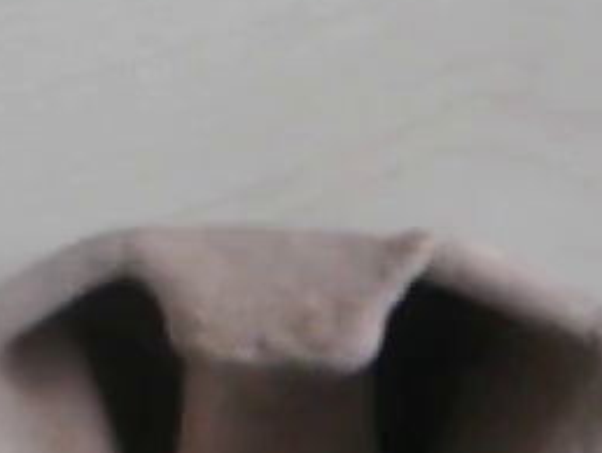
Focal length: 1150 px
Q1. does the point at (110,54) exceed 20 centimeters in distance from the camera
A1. no

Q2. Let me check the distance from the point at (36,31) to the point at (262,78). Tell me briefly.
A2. Roughly 3.1 centimeters.

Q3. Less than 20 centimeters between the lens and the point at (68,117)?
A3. yes

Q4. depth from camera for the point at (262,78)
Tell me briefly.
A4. The camera is 14.2 centimeters from the point at (262,78).

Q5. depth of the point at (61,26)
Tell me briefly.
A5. The depth is 14.7 centimeters.

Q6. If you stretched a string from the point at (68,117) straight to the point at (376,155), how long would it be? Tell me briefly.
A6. It's about 4.0 centimeters.

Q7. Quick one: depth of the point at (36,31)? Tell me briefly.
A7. Its depth is about 14.8 centimeters.

